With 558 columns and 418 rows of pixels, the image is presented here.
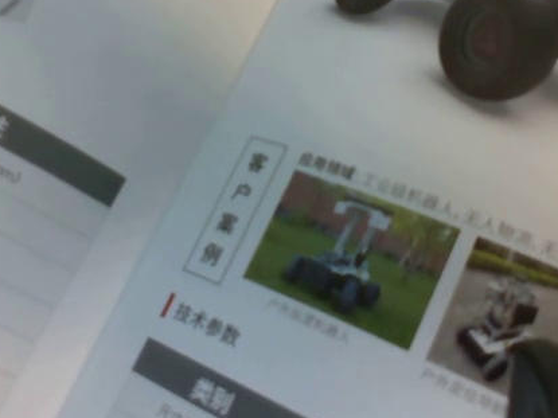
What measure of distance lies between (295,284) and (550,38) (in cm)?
7.5

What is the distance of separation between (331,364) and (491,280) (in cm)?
3.5

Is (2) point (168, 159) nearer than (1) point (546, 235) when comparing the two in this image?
No

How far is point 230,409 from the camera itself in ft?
0.535

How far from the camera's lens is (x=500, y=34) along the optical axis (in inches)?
6.95

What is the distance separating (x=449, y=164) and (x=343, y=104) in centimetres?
2.7

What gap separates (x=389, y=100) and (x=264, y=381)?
6.5cm

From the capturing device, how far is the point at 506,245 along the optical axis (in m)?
0.163

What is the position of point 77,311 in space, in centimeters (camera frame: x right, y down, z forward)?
(-4.4, 2.2, 17.6)

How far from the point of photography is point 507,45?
175 mm

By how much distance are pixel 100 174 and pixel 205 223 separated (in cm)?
2.6

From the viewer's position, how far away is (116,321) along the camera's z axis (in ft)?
0.585

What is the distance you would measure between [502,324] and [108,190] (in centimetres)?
8.7

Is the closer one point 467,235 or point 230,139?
point 467,235

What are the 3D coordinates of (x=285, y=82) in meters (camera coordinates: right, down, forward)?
(0.002, -0.029, 0.187)

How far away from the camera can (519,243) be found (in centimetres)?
16.2

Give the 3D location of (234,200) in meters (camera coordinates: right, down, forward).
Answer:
(-0.010, -0.002, 0.180)

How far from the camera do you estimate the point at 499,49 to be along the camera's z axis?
0.175m

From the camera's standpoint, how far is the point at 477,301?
160 mm

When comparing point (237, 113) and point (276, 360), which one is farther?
point (237, 113)

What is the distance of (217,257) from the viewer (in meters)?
0.176
